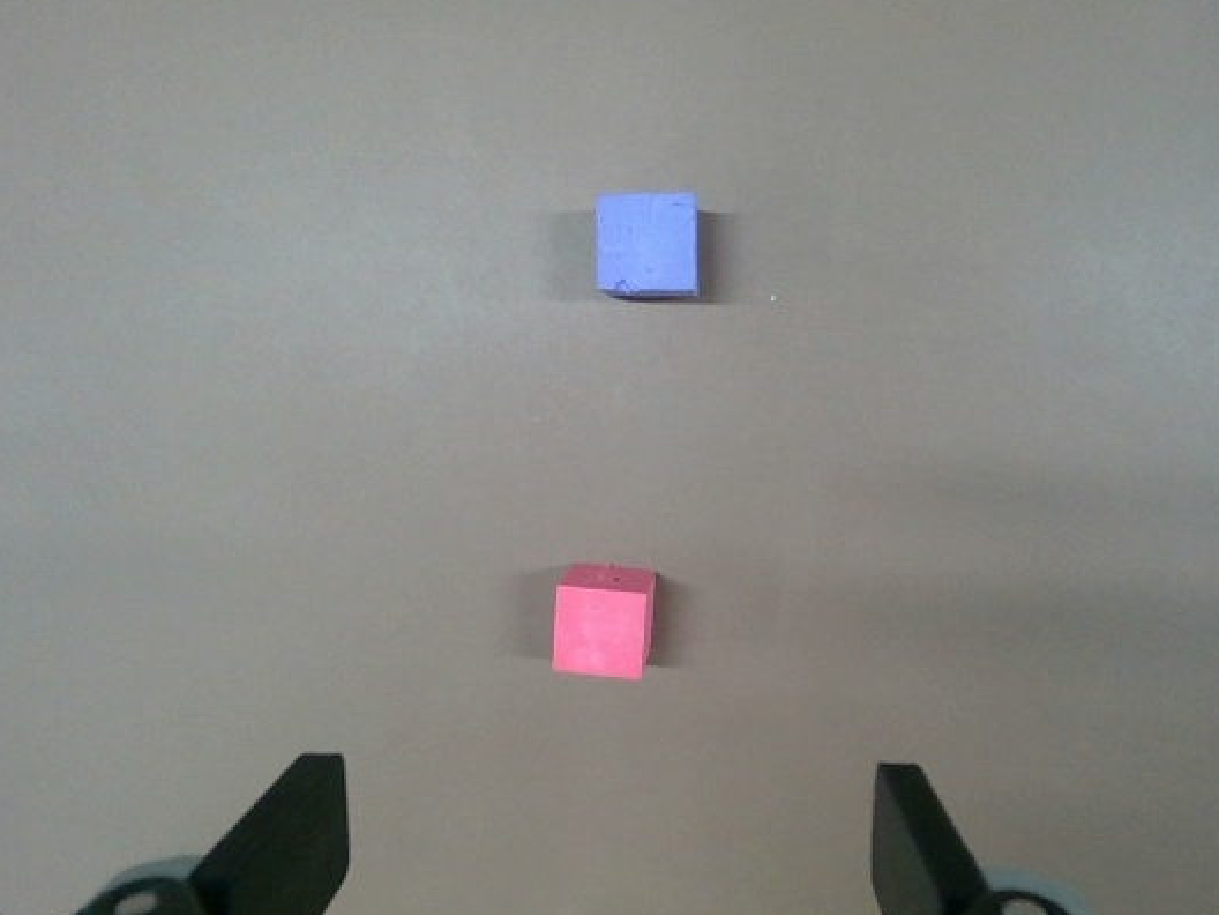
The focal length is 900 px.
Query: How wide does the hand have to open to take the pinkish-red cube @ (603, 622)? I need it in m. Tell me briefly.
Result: Measured across, the pinkish-red cube @ (603, 622) comes to 0.065m.
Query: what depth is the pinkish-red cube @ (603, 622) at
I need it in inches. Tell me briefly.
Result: In camera coordinates, the pinkish-red cube @ (603, 622) has a depth of 23.1in.
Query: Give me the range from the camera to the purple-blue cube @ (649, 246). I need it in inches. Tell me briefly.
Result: The depth of the purple-blue cube @ (649, 246) is 21.7in.
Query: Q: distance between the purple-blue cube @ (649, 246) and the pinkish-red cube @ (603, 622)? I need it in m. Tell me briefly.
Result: Taking depth into account, the purple-blue cube @ (649, 246) and the pinkish-red cube @ (603, 622) are 0.242m apart.
